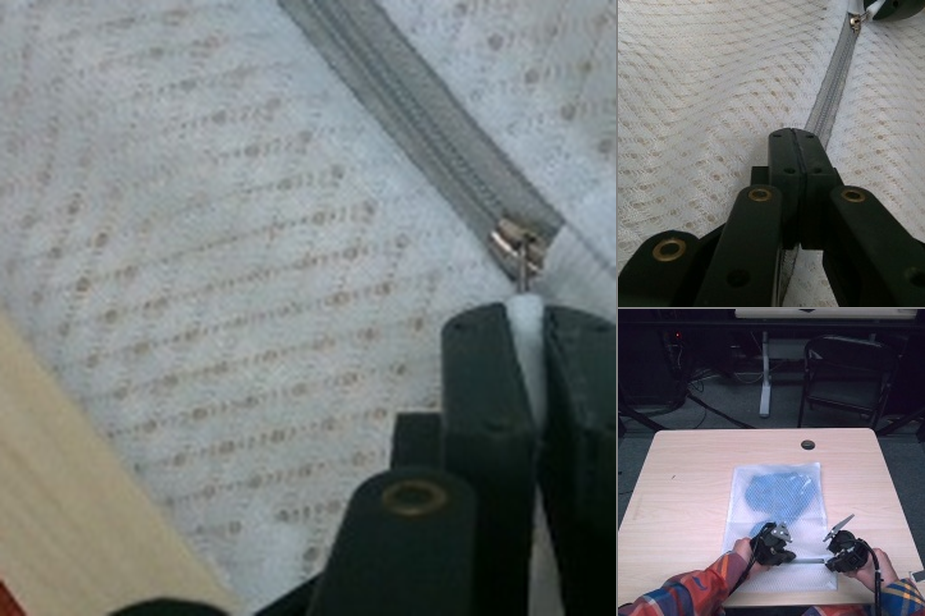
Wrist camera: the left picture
How distant is the surface at (278, 326) from the zipper at (359, 52)? Answer: about 4.4 centimeters
Is distance camera to the surface at (92, 303) smaller than 6 centimeters? Answer: no
Tell me which of the metal slider at (519, 238) and the surface at (38, 227) sits nearer to the lens. Answer: the metal slider at (519, 238)
From where this photo was taken, how far away is the zipper at (359, 52)? Answer: about 12.3 centimeters
Give an estimate of the distance between the surface at (388, 260) and the metal slider at (519, 238). Answer: about 2.0 centimeters
Straight-line distance, the surface at (370, 271) to the surface at (92, 303)? Answer: about 4.5 centimeters
